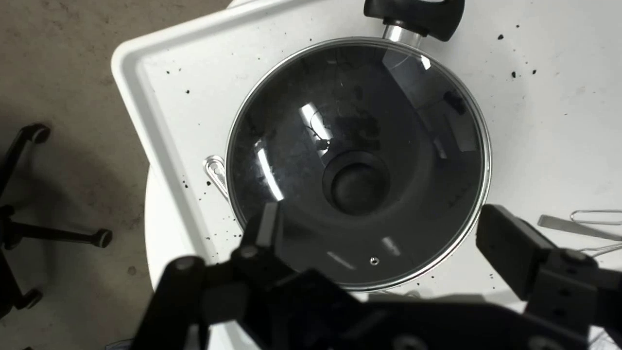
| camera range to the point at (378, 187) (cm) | 29.4 |
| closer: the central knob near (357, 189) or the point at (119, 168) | central knob near (357, 189) |
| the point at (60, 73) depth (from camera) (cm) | 124.9 |
